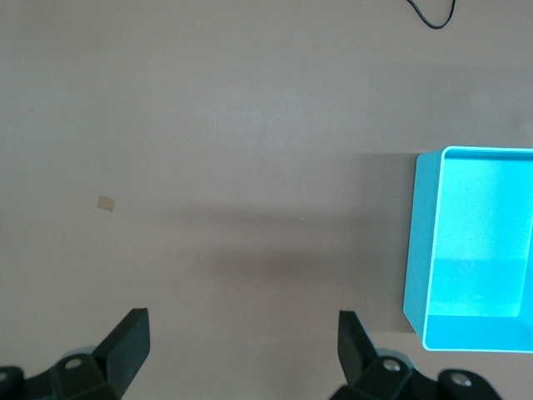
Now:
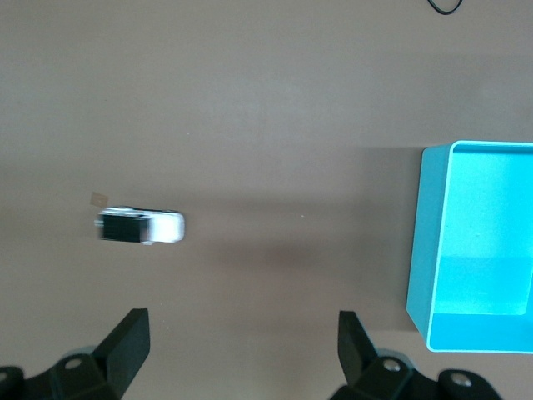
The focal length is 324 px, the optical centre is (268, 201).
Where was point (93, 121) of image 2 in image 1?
[101, 128]
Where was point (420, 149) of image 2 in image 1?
[415, 155]
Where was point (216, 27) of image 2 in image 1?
[220, 39]
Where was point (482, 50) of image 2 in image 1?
[471, 62]
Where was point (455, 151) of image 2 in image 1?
[446, 157]
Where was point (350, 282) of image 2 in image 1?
[348, 285]
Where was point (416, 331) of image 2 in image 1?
[413, 332]
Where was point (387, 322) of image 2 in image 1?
[385, 324]
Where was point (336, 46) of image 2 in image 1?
[333, 58]
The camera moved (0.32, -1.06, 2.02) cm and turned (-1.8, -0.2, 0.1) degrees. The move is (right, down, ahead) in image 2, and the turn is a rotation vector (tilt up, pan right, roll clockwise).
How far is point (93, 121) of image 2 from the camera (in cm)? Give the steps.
Match in image 1: (101, 128)
Lens distortion: small
Without the rotation = (101, 128) rotated by (1.8, 0.2, -0.1) degrees = (101, 118)
Parallax in x = 101 - 93 = 8 px, too small to triangulate
Depth ≈ 53.4 cm
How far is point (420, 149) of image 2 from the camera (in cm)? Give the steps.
Match in image 1: (415, 155)
Lens distortion: small
Without the rotation = (415, 155) rotated by (1.8, 0.2, -0.1) degrees = (417, 144)
Parallax in y = 144 - 149 = -5 px, too small to triangulate
Depth ≈ 54.0 cm
